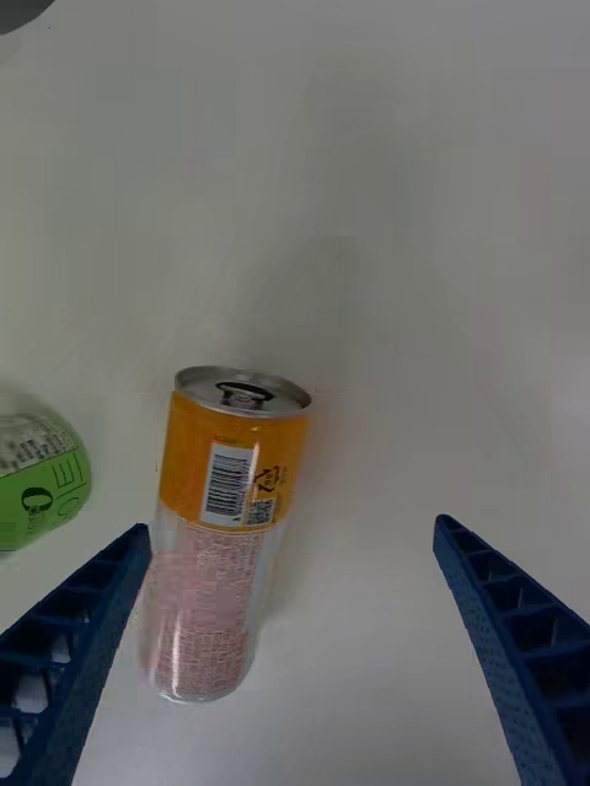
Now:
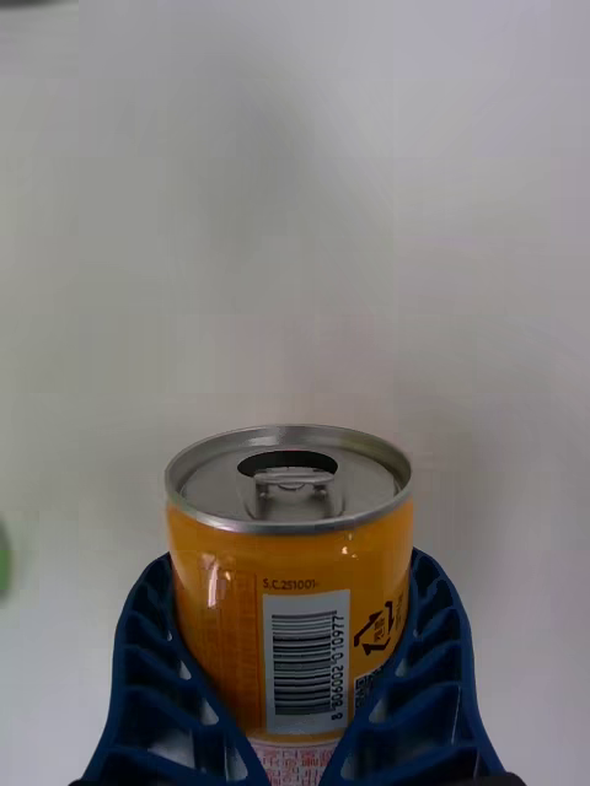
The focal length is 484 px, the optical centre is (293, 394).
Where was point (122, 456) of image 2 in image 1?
[147, 369]
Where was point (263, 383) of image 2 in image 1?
[238, 288]
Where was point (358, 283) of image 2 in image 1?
[294, 187]
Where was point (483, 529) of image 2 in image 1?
[430, 374]
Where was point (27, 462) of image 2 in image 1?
[82, 388]
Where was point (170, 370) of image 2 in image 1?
[167, 293]
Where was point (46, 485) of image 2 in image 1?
[99, 403]
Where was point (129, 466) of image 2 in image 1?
[154, 375]
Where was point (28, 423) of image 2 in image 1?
[77, 357]
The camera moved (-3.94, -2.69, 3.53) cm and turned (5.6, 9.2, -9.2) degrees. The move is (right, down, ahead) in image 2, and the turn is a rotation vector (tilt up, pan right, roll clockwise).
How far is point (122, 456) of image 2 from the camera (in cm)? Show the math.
In image 1: (147, 369)
Lens distortion: small
With the camera's turn undone = (147, 369) rotated by (-5.6, -9.2, 9.2) degrees = (60, 385)
Shift in y = 385 - 456 = -71 px
Pixels from centre = 385 - 394 = -9 px
Depth = (focal length · move down - pixels from centre · move ahead) / shift = (484 · (-2.69) - (-9) · 3.53) / (-71) = (-1301.96 - (-31.77)) / (-71) = -1270.19 / (-71) = 17.9 cm
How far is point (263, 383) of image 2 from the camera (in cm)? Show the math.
In image 1: (238, 288)
Lens distortion: small
With the camera's turn undone = (238, 288) rotated by (-5.6, -9.2, 9.2) degrees = (173, 321)
Shift in x = 173 - 263 = -90 px
Pixels from centre = 173 - 293 = -120 px
Depth = (focal length · move right - pixels from centre · move ahead) / shift = (484 · (-3.94) - (-120) · 3.53) / (-90) = (-1906.96 - (-423.6)) / (-90) = -1483.36 / (-90) = 16.5 cm
